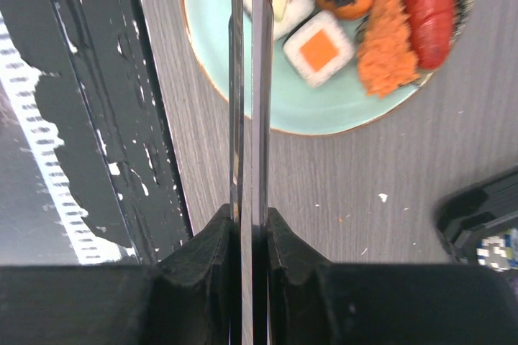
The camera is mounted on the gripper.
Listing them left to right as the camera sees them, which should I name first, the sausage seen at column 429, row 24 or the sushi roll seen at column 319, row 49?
The sushi roll

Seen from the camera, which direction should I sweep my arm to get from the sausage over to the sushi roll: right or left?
Left

